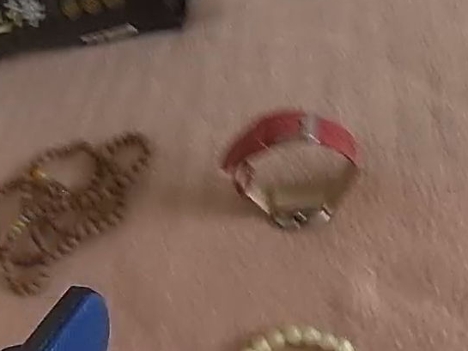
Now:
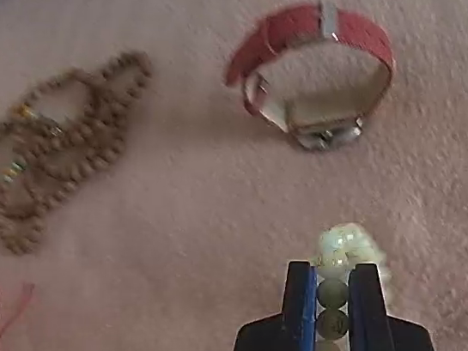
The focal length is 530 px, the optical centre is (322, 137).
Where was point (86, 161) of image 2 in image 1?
[90, 222]
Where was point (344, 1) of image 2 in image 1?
[321, 107]
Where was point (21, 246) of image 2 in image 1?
[25, 288]
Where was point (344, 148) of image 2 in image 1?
[314, 229]
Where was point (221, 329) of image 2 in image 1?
out of view
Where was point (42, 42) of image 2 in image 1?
[50, 111]
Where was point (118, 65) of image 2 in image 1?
[123, 143]
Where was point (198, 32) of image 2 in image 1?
[194, 121]
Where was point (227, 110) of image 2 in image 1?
[215, 188]
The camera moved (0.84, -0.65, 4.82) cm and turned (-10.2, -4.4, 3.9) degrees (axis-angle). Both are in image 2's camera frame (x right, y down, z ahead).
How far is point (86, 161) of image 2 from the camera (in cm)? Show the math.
Same point in image 1: (90, 222)
Lens distortion: too large to triangulate
Depth ≈ 24.2 cm
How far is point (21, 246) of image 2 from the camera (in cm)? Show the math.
Same point in image 1: (25, 288)
Lens distortion: too large to triangulate
Depth ≈ 22.9 cm
